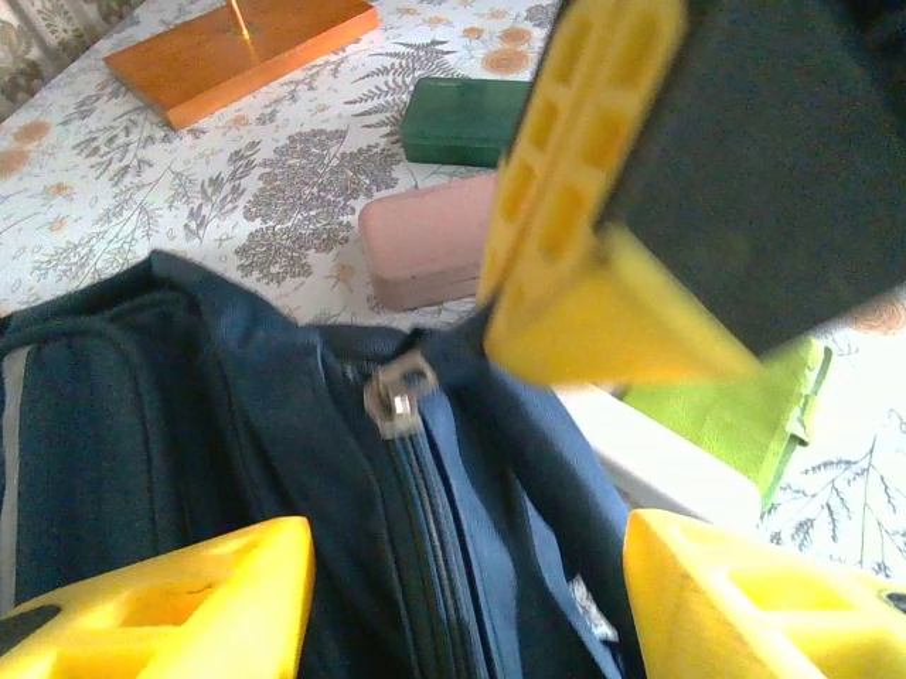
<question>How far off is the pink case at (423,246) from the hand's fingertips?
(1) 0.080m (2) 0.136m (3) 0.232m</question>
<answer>(3)</answer>
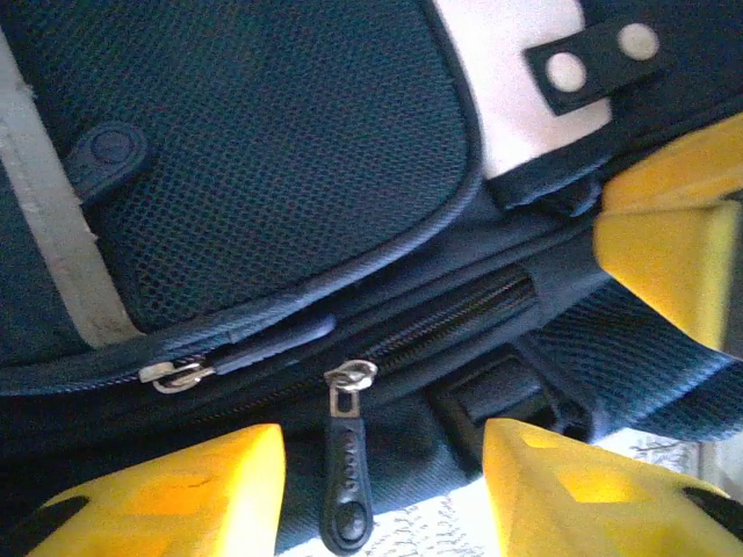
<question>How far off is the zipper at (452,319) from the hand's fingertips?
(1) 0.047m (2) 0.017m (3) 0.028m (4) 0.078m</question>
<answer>(1)</answer>
